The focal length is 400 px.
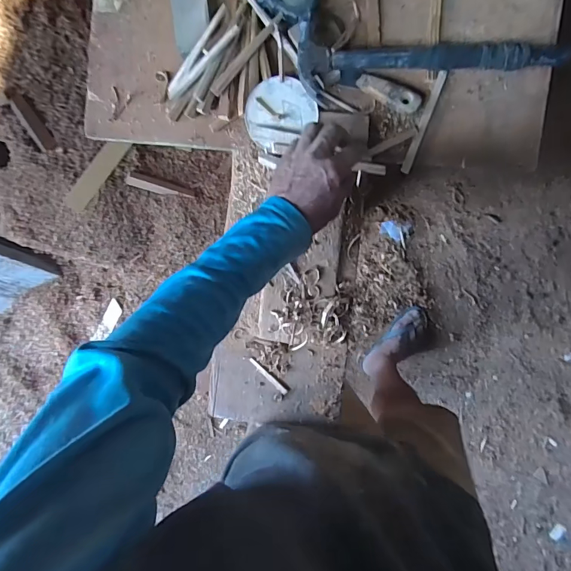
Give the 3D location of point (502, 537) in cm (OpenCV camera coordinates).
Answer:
(68.9, 79.9, 126.7)

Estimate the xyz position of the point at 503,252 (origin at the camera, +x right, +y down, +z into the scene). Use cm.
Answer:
(64.1, -9.8, 117.3)

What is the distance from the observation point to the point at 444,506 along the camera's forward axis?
17.89 inches

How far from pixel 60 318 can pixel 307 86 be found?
1.113 m

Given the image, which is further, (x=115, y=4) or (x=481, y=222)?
(x=481, y=222)

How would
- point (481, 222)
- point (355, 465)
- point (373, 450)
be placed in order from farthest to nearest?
point (481, 222), point (373, 450), point (355, 465)

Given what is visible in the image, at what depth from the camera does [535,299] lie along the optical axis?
117.7cm

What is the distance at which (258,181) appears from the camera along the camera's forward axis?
574 mm

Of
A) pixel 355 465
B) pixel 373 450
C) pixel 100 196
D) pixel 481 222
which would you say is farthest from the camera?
pixel 481 222

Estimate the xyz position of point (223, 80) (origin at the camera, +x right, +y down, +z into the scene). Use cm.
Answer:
(-8.5, -28.0, 54.6)

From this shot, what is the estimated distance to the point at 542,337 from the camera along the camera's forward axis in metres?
1.190

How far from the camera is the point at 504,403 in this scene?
4.032 feet

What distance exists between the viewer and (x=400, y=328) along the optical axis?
1.175 meters

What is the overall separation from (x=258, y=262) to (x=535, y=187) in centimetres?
106.1

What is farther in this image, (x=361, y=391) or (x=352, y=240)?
(x=361, y=391)

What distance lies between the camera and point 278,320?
0.576 m

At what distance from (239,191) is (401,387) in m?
0.690

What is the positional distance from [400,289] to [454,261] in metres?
0.185

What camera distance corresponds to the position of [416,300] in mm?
1201

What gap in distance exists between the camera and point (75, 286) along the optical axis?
123.6 cm

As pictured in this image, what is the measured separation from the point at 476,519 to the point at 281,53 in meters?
0.667

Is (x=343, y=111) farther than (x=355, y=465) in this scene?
Yes

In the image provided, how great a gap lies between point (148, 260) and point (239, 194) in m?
0.582
